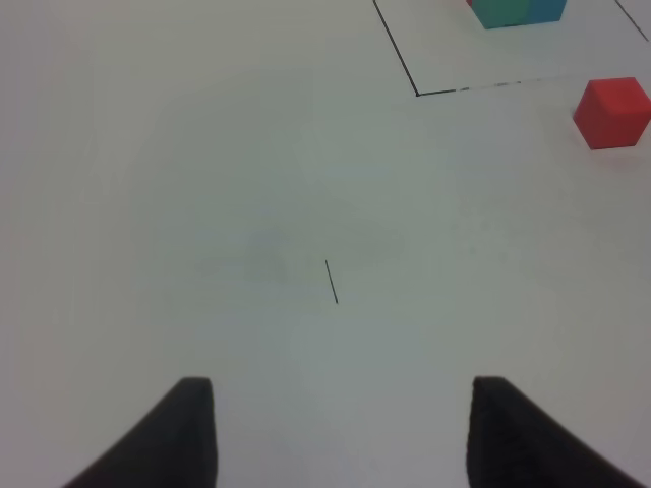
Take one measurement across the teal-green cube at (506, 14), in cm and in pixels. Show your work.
True size ≈ 4.8 cm
Endpoints: (476, 14), (527, 14)
Size in pixels = 527 − 476 = 51 px
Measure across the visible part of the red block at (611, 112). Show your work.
True size ≈ 5.3 cm
Endpoints: (610, 80), (614, 147)
Size in pixels = √((614 − 610)² + (147 − 80)²) = 67 px
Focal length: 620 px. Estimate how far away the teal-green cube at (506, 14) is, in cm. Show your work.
Distance from the camera = focal length × true size ÷ size in pixels = 620 × 4.8 ÷ 51 = 58.4 cm
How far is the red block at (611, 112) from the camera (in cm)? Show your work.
Distance from the camera = focal length × true size ÷ size in pixels = 620 × 5.3 ÷ 67 = 49.0 cm
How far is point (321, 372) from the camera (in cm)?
37.9
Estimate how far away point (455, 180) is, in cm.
47.5
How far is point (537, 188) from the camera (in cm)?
47.0
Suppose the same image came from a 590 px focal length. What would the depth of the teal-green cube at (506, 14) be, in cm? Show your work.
Distance from the camera = focal length × true size ÷ size in pixels = 590 × 4.8 ÷ 51 = 55.5 cm
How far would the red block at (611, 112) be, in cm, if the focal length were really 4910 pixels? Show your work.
Distance from the camera = focal length × true size ÷ size in pixels = 4910 × 5.3 ÷ 67 = 388.4 cm
